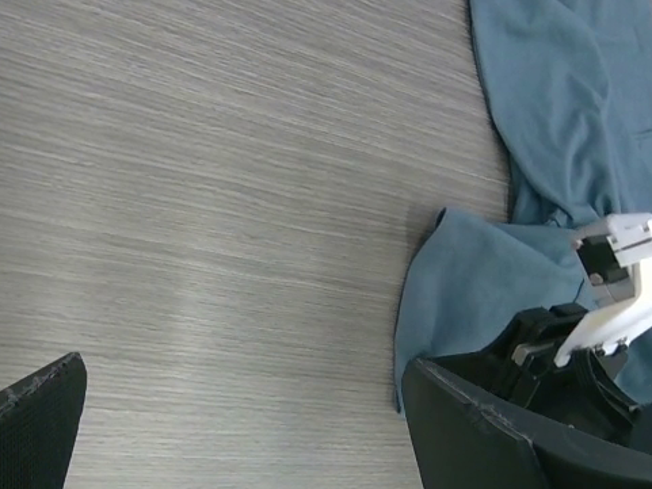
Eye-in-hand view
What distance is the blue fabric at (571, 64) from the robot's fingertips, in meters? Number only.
0.448
